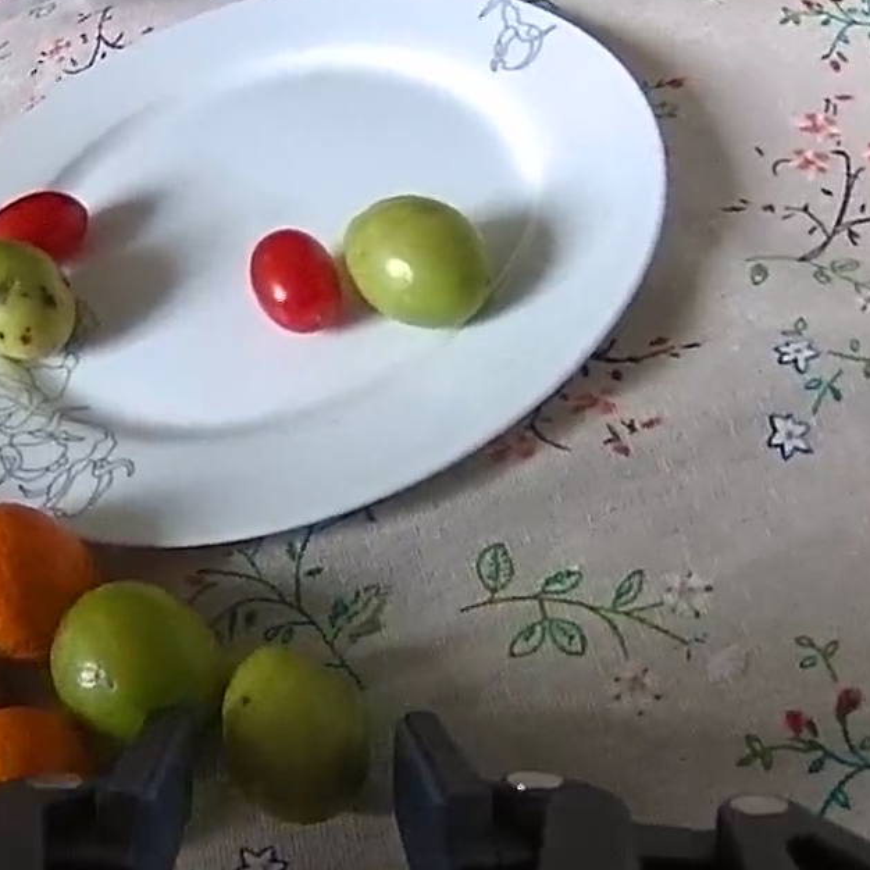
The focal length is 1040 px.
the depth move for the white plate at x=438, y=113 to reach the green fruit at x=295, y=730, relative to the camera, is closer
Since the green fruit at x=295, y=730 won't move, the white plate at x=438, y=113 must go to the left in the image to meet it.
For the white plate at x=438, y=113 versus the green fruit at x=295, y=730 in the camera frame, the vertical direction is up.
